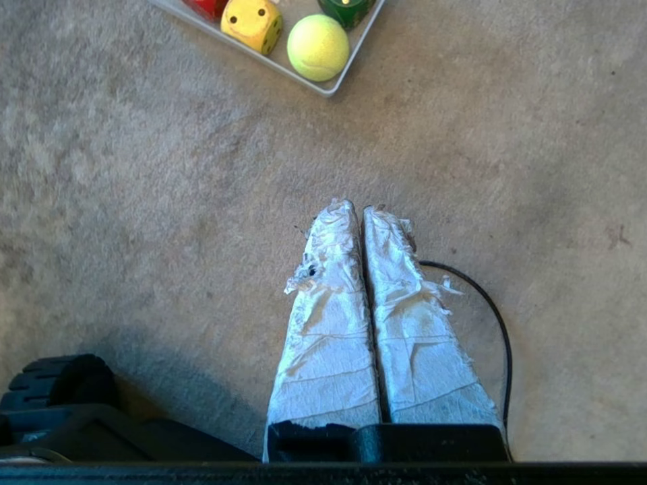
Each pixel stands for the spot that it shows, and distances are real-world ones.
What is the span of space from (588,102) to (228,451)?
58.6cm

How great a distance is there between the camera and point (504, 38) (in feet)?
1.606

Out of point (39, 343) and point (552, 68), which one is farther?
point (39, 343)

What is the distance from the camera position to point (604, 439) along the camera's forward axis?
1.756 ft

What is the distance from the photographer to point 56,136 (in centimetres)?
51.6

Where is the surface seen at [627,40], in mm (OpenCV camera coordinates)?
(342, -228, 487)

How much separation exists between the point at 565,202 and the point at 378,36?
0.290 m

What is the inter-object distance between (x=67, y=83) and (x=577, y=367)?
704mm

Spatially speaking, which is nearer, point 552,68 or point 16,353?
point 552,68

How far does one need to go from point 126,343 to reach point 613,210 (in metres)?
0.612

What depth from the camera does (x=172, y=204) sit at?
1.704ft

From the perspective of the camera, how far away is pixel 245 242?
521 mm

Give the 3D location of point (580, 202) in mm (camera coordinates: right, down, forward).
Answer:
(299, -47, 504)

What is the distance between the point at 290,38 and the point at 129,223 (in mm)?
287

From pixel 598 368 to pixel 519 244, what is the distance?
184mm

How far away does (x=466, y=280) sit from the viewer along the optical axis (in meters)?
0.515

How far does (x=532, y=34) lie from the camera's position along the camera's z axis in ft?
1.602

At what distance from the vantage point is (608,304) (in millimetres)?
517

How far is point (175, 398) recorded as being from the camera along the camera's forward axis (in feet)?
1.782

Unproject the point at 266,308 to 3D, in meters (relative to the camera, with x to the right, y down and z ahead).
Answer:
(-0.071, 0.081, 0.528)
